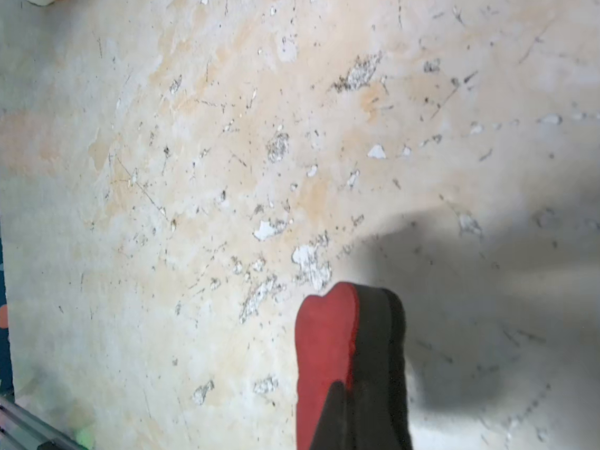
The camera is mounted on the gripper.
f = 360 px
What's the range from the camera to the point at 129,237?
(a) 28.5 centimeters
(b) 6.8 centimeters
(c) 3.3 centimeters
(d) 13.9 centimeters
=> (a) 28.5 centimeters
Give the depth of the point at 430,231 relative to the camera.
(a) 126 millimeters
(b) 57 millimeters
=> (a) 126 millimeters
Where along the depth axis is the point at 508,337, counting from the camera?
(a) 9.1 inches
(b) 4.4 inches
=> (b) 4.4 inches
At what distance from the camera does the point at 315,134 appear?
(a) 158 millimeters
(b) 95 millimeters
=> (a) 158 millimeters
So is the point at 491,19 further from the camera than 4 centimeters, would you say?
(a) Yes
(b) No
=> (a) Yes
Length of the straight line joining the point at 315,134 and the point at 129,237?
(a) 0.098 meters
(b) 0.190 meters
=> (b) 0.190 meters
